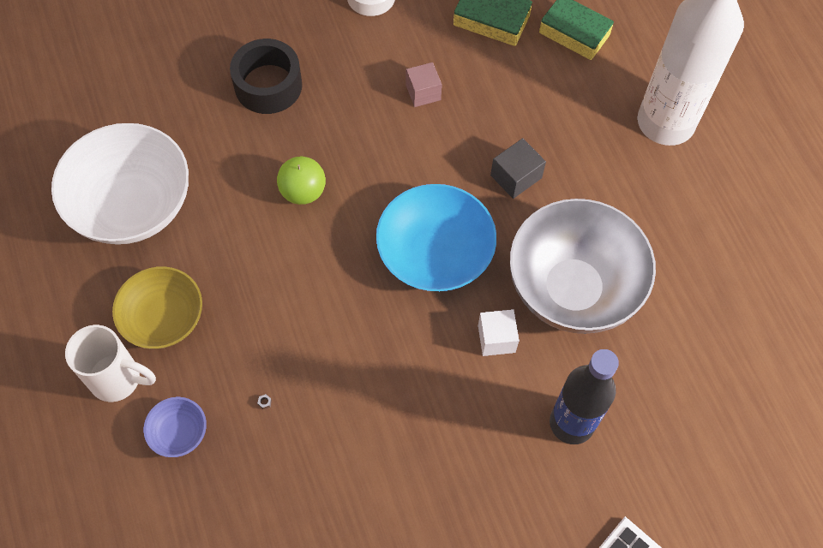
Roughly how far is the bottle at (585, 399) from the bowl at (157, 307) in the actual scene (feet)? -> 1.9
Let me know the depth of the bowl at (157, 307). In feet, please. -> 4.6
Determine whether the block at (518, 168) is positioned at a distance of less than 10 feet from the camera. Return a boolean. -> true
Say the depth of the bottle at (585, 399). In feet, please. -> 3.9
